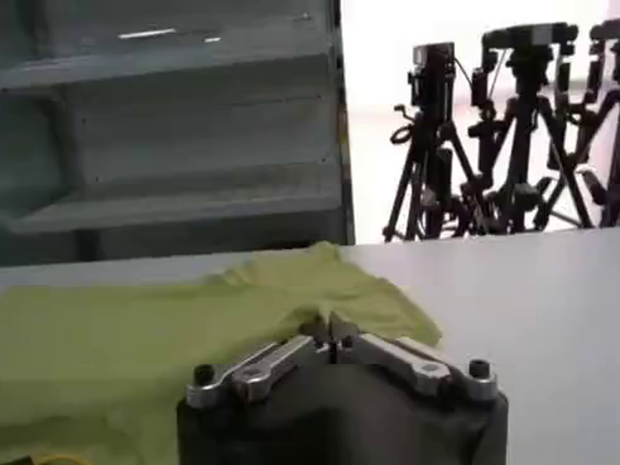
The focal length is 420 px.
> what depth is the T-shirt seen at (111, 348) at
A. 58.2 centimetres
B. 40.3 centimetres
B.
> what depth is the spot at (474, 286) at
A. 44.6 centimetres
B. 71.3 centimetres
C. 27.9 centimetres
A.
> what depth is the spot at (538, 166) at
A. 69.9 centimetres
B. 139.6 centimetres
B.
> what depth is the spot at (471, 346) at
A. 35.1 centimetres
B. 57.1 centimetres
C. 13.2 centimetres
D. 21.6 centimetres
A.
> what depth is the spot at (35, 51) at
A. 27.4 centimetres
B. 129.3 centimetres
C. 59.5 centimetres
B.
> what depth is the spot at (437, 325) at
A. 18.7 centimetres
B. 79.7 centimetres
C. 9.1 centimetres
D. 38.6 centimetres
D.
